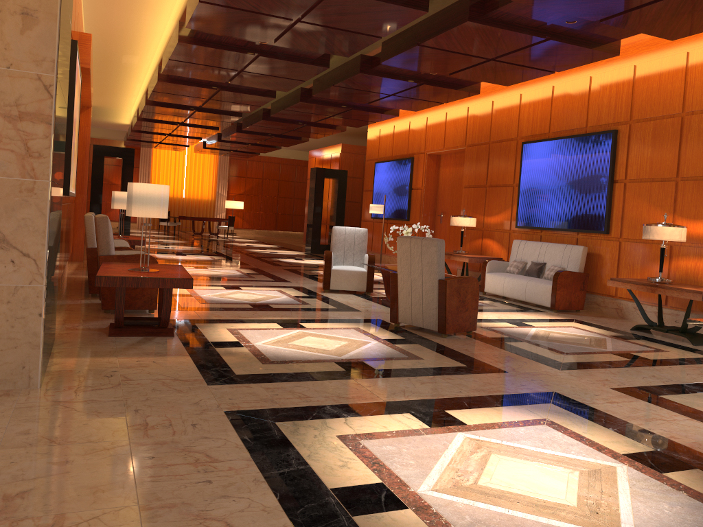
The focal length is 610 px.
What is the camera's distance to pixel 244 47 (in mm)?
8443

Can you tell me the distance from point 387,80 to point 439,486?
7763 mm

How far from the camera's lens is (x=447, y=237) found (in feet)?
42.8

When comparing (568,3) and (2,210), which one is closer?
(2,210)

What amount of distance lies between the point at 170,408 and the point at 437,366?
2.19 metres

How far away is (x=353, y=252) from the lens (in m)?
9.23

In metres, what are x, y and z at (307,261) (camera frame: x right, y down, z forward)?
(-1.04, 0.54, 14.45)

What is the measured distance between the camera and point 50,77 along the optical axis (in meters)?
3.43

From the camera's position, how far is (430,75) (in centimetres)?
937

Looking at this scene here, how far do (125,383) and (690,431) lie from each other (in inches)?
132

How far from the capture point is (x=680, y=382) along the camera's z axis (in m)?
4.75

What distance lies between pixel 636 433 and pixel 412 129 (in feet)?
36.5

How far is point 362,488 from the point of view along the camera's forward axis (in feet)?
8.17

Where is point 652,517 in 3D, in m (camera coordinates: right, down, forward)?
(1.20, 1.11, 2.42)

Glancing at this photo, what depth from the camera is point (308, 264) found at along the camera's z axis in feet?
44.8

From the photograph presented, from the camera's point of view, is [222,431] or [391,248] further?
[391,248]

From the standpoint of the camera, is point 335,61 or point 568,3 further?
point 335,61

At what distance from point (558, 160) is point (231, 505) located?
8.33 meters

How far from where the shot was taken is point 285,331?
569cm

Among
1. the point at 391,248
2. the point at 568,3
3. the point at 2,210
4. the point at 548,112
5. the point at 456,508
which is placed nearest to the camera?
the point at 456,508

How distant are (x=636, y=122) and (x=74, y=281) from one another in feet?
25.7

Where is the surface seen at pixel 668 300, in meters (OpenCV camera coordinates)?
(3.96, 0.76, 7.60)

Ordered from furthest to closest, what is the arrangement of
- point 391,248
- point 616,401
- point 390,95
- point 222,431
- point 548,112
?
point 390,95
point 548,112
point 391,248
point 616,401
point 222,431
